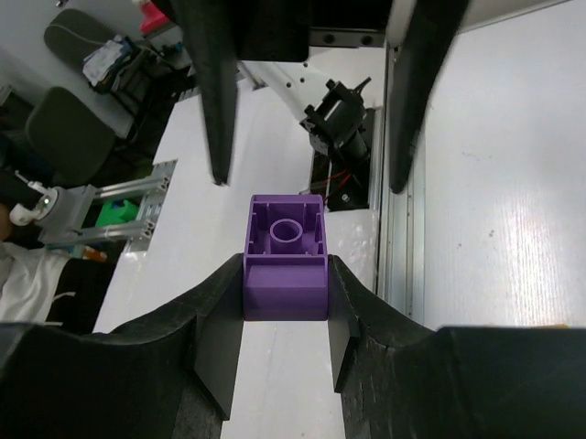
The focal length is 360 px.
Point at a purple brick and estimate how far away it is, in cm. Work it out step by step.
Pixel: (286, 253)
Edges: (244, 257), (327, 257)
Span in pixels = 327 - 244 = 83 px
Actual span ≈ 3.1 cm
Distance from the camera = focal length × actual span / span in pixels = 360 × 3.1 / 83 = 13.4 cm
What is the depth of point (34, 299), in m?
0.885
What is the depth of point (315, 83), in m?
0.484
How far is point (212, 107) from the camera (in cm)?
14.6
